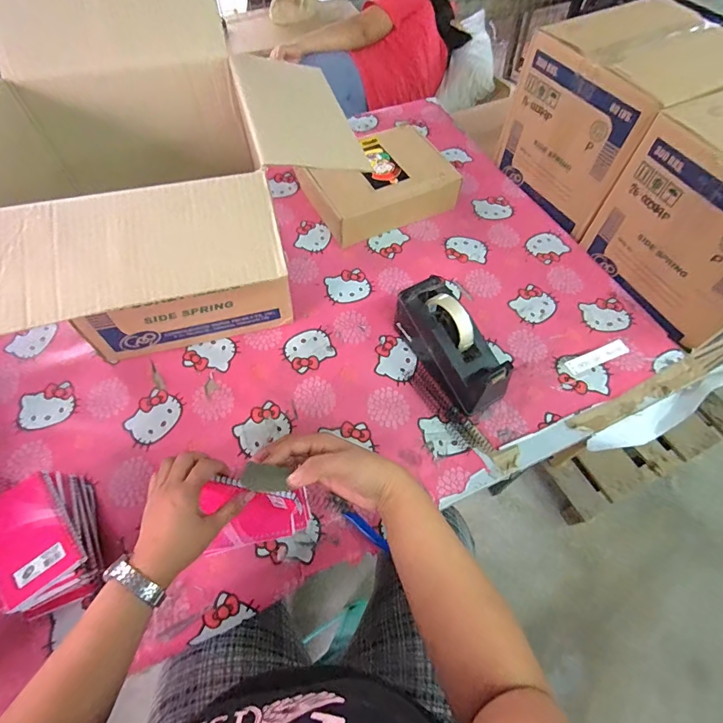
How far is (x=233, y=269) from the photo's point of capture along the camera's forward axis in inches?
16.38

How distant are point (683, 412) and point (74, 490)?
3.938ft

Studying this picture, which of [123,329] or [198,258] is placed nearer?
[198,258]

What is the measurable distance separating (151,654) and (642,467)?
1296mm

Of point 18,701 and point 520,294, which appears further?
point 520,294

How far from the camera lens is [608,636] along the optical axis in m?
1.116

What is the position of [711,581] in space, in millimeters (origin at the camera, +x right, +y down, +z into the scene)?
(974, 612, 1153)

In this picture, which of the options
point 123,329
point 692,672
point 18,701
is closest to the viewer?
point 18,701

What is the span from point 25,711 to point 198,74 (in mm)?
773

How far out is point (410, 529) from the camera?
412mm

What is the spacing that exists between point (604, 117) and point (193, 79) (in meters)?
0.657

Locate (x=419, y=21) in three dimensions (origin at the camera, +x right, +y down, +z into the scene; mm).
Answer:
(180, -1063, 1297)

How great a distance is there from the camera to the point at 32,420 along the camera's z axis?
24.34 inches

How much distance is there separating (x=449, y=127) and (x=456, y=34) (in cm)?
81.3

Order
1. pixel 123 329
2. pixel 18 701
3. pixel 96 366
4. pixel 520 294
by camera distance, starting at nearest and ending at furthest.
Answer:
1. pixel 18 701
2. pixel 123 329
3. pixel 96 366
4. pixel 520 294

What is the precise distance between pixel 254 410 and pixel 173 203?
1.025 ft

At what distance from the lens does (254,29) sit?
1462 mm

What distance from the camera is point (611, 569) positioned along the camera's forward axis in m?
1.167

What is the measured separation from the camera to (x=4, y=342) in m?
0.696

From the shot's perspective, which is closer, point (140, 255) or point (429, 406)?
point (140, 255)

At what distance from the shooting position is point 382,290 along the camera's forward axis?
29.73 inches

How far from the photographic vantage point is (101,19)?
58.1 cm

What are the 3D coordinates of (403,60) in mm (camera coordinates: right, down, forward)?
(135, -954, 1317)
